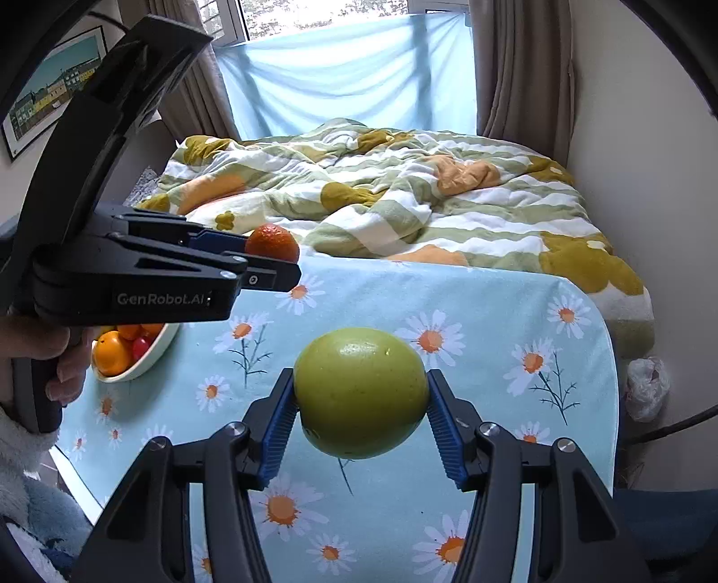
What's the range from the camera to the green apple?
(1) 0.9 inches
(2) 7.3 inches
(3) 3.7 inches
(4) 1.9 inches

(3) 3.7 inches

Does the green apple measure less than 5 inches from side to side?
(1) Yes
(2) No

(1) Yes

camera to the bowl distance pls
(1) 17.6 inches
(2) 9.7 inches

(2) 9.7 inches

